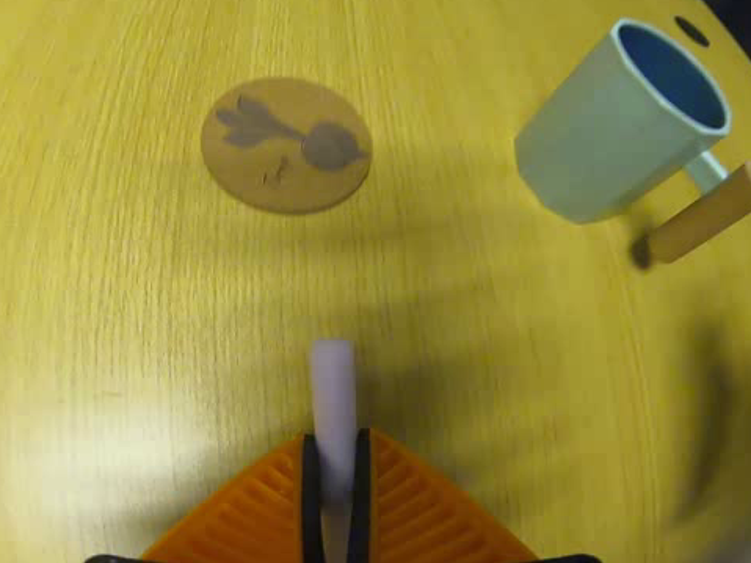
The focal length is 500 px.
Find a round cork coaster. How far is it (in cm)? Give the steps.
Pixel: (284, 130)
Edge pixels: (203, 145), (370, 145)
Size in pixels = 370 − 203 = 167 px
True size ≈ 7.5 cm
Depth = focal length × true size / size in pixels = 500 × 7.5 / 167 = 22.5 cm
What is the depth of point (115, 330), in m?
0.172
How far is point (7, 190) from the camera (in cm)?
18.4
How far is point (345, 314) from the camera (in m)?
0.193
